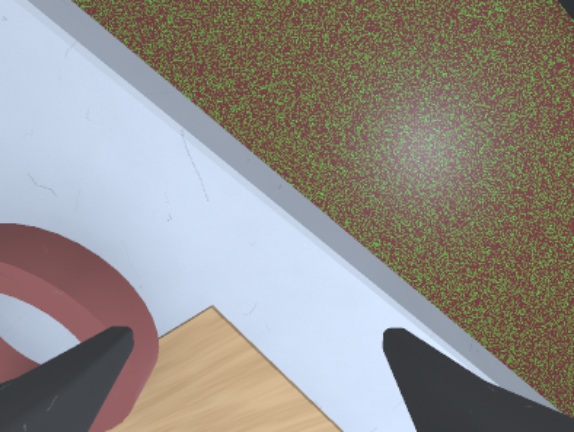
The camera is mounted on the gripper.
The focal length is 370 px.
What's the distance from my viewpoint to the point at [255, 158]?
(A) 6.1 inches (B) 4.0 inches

A

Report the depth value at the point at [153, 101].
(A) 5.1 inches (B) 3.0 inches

A

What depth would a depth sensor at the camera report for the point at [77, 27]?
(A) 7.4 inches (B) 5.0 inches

B

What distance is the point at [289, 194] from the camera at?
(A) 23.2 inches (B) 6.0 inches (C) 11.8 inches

B

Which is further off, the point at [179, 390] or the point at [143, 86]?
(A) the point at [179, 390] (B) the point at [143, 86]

A

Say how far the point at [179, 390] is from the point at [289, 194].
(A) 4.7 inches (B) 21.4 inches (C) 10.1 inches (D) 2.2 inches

A

